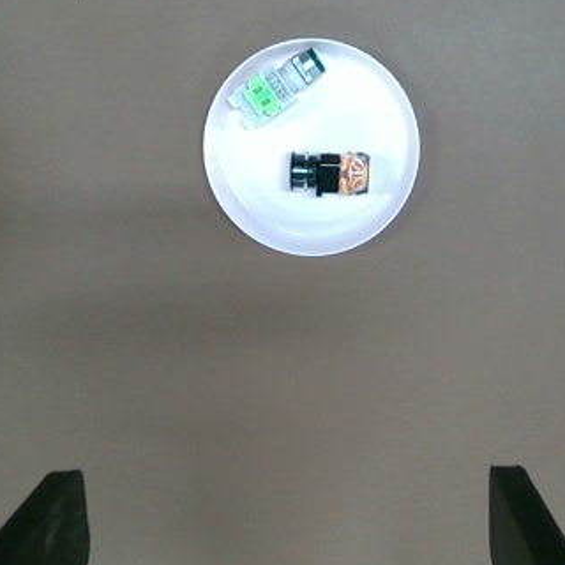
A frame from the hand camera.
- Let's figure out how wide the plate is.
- 185 millimeters
